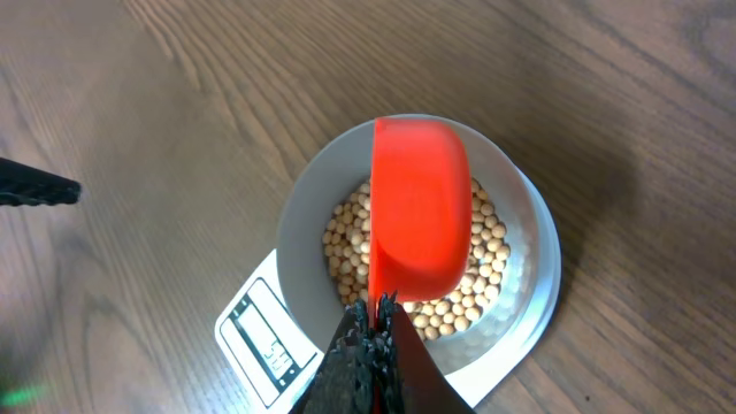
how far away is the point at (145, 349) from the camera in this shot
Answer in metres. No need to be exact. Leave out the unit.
0.31
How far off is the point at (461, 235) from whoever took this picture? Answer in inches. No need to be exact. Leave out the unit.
4
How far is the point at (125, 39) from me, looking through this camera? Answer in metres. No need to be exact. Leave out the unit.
0.43
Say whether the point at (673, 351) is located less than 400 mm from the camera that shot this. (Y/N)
Y
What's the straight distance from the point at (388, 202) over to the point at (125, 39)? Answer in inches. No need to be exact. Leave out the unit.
18
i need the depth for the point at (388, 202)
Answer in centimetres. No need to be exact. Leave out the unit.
11
